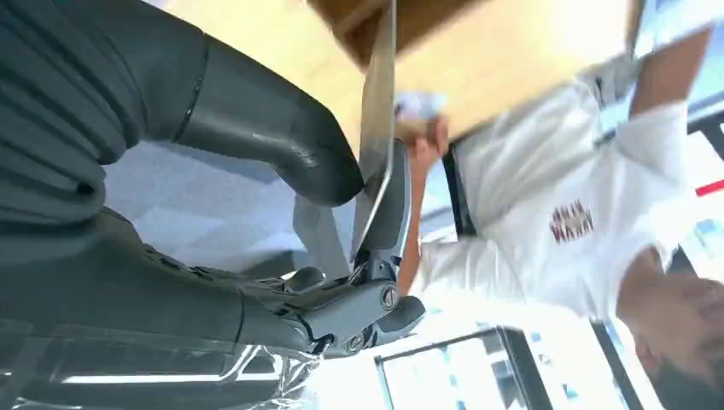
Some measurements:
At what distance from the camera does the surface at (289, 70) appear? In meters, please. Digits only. 0.40
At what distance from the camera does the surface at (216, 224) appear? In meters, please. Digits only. 2.81
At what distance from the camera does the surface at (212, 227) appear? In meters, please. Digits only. 2.86
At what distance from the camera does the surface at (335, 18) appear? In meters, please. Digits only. 0.23
